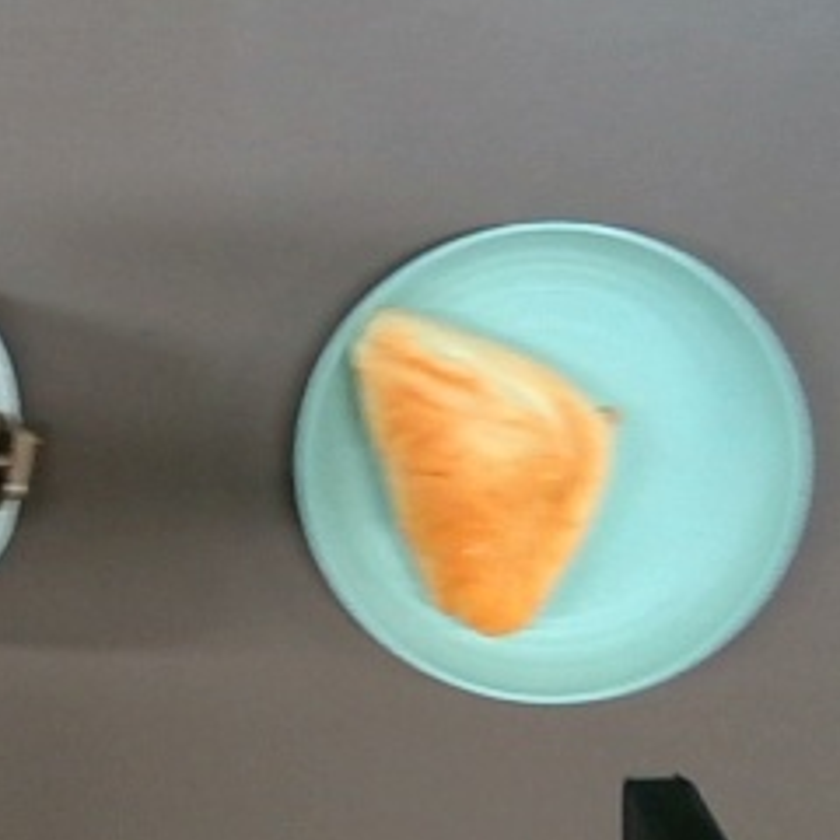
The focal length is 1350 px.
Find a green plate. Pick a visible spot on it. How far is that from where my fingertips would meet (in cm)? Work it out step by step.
Where the fingertips would meet: at (238, 774), depth ≈ 15.5 cm
Green plate: at (631, 316), depth ≈ 52.9 cm
Forward = object depth − fingertip depth = 52.9 − 15.5 = 37.4 cm
Right of the fingertips ≈ 13.1 cm
Down from the fingertips ≈ -5.1 cm
Straight-line distance = √(forward² + right² + down²) = √(37.4² + 13.1² + (-5.1)²) = 40.0 cm
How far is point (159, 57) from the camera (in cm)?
53.6
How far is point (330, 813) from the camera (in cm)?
58.9
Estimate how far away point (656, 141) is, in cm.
52.5
